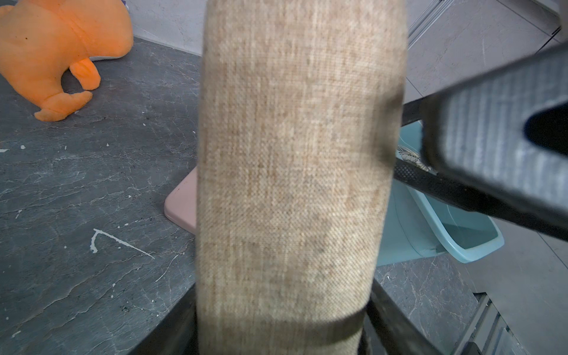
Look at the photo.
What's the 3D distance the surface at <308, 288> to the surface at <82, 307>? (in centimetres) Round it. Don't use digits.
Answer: twenty-five centimetres
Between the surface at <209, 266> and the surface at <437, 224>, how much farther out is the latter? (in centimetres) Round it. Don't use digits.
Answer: eighteen centimetres
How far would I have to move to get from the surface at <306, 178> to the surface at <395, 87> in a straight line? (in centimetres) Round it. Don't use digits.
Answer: three centimetres
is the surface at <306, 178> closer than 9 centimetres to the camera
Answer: yes
